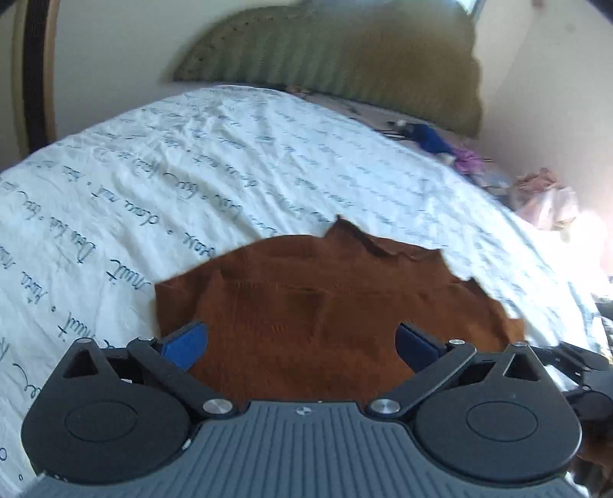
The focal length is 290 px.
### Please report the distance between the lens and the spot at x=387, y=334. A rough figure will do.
about 26 centimetres

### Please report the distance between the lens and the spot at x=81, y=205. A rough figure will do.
about 24 centimetres

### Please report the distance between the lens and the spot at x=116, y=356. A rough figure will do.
about 8 centimetres

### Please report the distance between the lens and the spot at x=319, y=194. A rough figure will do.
about 40 centimetres

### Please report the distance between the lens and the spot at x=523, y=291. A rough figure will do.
about 42 centimetres

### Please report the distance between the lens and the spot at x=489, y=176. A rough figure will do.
about 118 centimetres

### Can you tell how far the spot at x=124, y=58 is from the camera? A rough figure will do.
about 61 centimetres

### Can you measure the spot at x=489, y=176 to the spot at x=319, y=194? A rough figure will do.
about 125 centimetres

